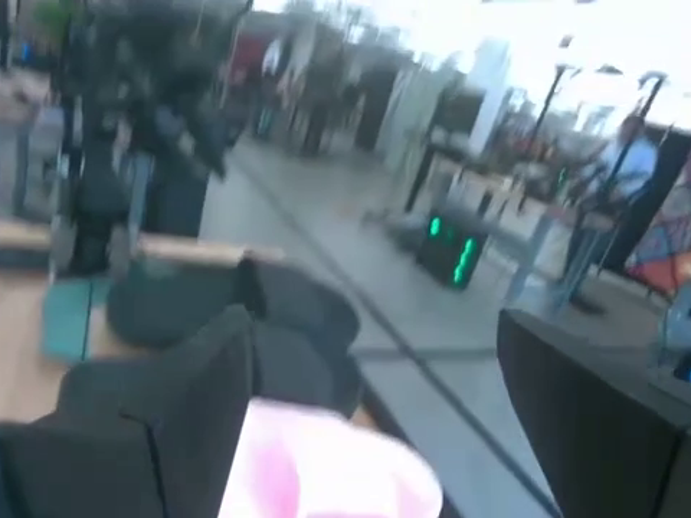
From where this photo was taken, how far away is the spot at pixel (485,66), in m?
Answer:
4.07 meters
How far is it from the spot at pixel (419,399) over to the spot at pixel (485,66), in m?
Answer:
3.07 meters
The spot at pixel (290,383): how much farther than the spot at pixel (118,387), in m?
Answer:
0.27 meters
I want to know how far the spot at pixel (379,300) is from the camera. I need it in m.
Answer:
3.04 meters
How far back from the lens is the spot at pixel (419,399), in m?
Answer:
2.23 meters
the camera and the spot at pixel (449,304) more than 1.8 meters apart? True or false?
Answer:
True
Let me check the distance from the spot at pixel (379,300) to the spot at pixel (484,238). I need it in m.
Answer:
1.05 meters
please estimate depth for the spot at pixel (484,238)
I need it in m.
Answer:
3.56 meters
